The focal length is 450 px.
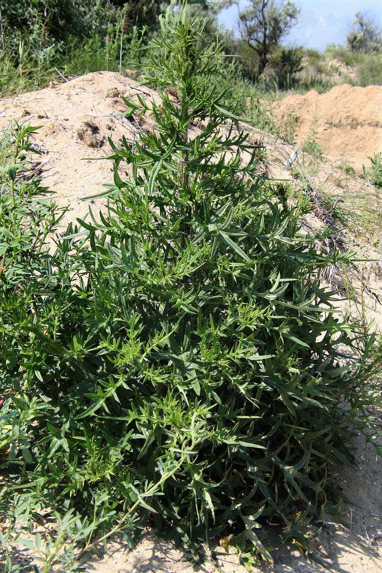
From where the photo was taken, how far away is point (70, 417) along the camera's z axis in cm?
162

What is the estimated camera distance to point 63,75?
5129mm

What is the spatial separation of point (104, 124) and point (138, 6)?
7.00 metres

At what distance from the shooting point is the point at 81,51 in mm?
5707

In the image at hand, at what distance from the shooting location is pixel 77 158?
3582mm

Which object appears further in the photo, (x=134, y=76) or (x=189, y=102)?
(x=134, y=76)

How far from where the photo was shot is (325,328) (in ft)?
6.21

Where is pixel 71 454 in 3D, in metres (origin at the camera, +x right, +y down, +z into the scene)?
(-0.43, 0.61, 1.63)

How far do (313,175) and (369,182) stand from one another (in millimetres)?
1386

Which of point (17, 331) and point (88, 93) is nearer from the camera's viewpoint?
point (17, 331)

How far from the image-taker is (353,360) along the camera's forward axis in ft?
10.0

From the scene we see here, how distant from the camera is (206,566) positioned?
1768 millimetres

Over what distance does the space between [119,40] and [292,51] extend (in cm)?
960

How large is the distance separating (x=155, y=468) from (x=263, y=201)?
3.63 ft

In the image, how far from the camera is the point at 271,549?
1.85m

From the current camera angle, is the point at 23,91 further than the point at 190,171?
Yes

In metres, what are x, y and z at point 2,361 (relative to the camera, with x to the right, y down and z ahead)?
(-0.71, 0.28, 1.69)

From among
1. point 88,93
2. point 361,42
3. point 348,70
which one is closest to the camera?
point 88,93

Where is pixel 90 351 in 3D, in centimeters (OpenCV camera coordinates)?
(-37, 24, 165)

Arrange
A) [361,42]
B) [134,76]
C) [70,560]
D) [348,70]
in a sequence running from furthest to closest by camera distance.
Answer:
[361,42]
[348,70]
[134,76]
[70,560]

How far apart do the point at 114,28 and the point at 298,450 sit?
6.88m

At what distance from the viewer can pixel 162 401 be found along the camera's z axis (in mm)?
1629

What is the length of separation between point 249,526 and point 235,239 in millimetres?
1144
